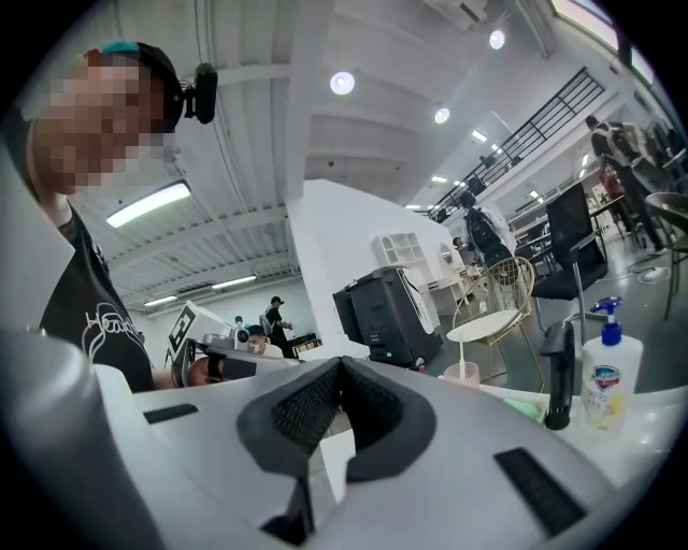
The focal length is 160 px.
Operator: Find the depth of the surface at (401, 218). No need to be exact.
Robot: 11 feet
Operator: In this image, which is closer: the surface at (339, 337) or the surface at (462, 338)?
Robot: The surface at (462, 338)
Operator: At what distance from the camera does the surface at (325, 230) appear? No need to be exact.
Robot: 9 feet
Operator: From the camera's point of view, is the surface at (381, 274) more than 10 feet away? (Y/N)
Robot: N
